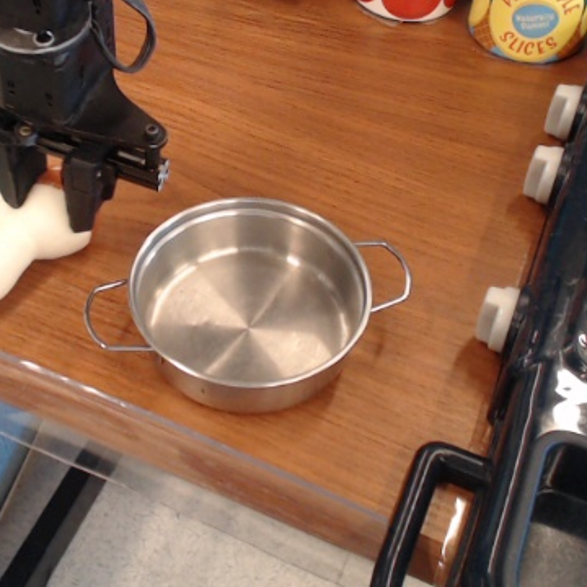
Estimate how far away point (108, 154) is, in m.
0.399
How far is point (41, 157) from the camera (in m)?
0.443
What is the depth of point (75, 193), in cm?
40.9
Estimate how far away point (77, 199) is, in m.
0.412
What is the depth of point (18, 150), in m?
0.419
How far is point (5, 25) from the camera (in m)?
0.355
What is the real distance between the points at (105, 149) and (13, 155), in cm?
4.6
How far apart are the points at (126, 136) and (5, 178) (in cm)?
6.9
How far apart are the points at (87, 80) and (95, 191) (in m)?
0.045
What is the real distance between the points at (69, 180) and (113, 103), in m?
0.037
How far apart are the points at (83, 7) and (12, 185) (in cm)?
9.7
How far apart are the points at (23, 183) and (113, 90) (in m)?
0.066
